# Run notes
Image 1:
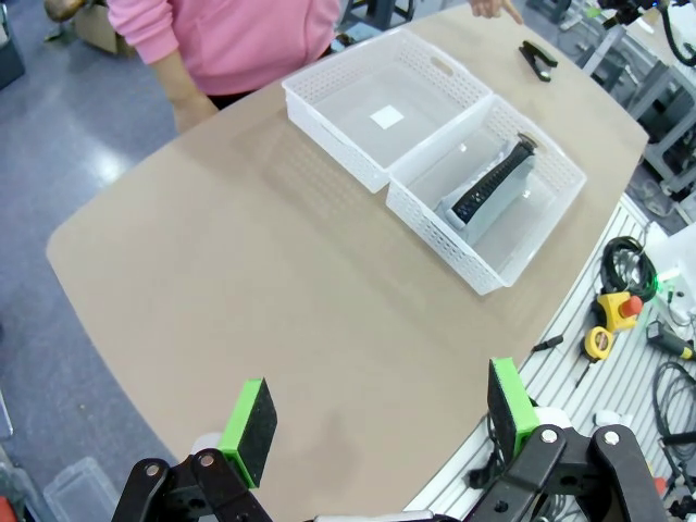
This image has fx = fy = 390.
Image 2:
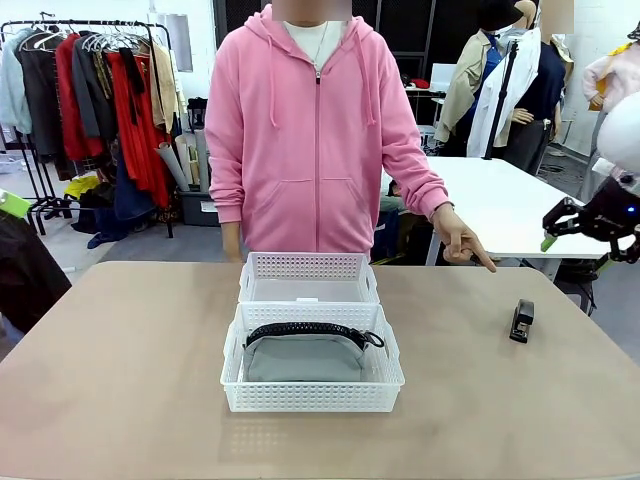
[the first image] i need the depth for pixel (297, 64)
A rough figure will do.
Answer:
29 in
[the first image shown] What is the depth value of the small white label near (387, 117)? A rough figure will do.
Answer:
25 in
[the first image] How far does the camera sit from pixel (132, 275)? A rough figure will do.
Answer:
18 in
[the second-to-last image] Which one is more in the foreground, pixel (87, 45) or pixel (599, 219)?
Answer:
pixel (599, 219)
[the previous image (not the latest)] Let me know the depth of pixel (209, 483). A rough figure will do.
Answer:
3 in
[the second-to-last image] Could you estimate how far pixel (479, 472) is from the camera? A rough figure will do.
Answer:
22 in
